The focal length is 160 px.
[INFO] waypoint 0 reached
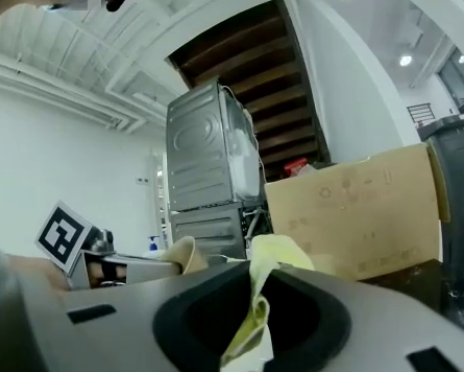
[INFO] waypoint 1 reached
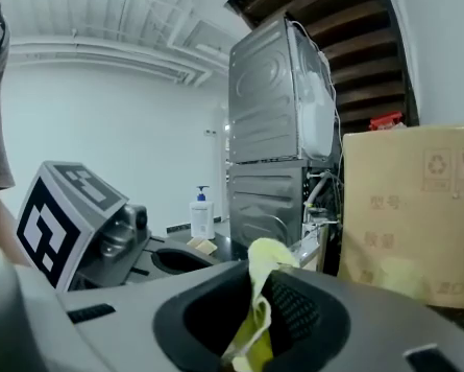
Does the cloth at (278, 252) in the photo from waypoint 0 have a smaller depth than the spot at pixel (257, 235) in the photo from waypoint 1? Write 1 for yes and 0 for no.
1
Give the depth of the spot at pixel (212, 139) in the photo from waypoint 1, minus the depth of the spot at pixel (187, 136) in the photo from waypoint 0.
60.9 in
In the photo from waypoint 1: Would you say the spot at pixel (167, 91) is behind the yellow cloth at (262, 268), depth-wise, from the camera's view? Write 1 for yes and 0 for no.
1
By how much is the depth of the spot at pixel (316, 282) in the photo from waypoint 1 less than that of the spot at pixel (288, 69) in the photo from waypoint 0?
49.8 in
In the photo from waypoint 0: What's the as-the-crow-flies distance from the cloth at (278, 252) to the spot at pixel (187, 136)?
39.3 in
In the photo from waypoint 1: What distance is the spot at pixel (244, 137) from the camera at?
32.9 in
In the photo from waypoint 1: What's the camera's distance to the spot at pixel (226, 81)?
101.0 in
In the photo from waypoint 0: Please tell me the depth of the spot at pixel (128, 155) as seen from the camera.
87.9 in
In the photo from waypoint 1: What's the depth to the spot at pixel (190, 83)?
86.4 in
